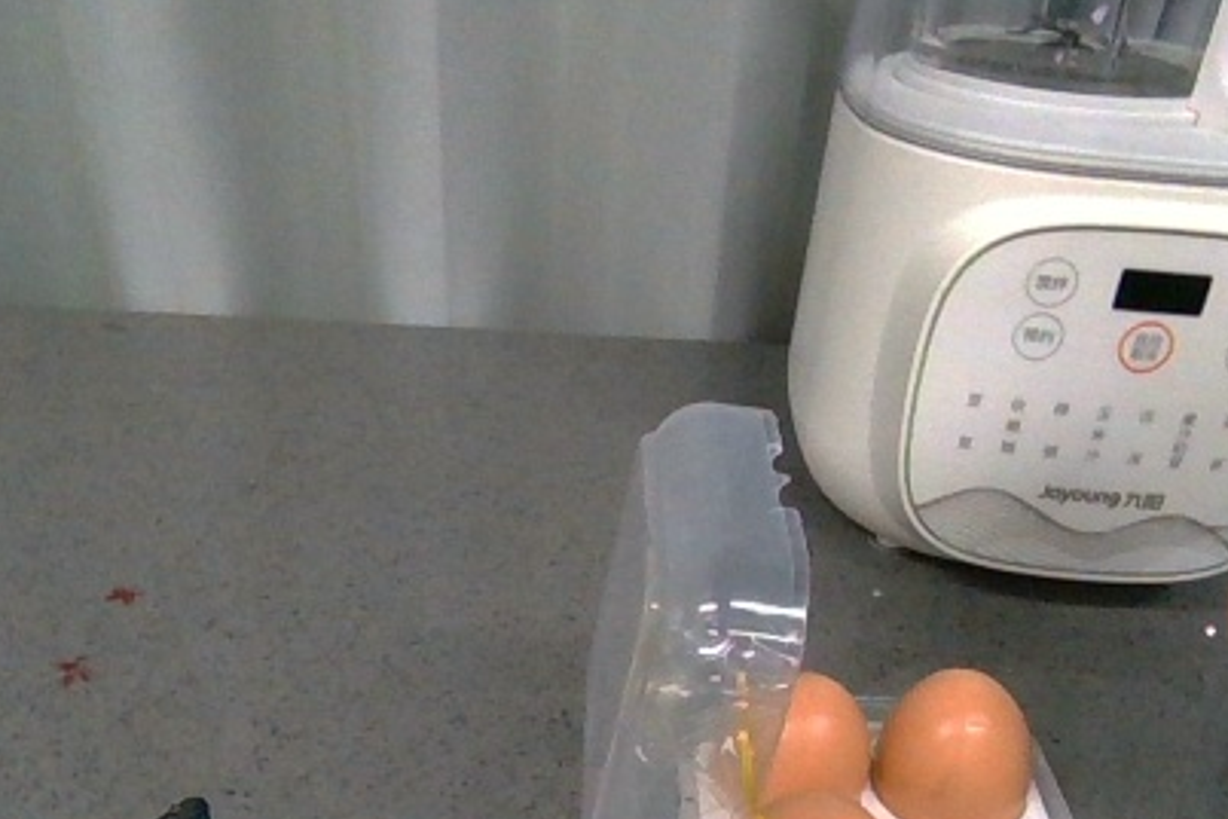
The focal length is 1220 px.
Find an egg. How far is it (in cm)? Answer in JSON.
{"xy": [954, 753], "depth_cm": 31.0}
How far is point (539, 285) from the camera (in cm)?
69.1
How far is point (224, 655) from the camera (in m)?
0.423
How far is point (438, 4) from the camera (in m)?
0.612
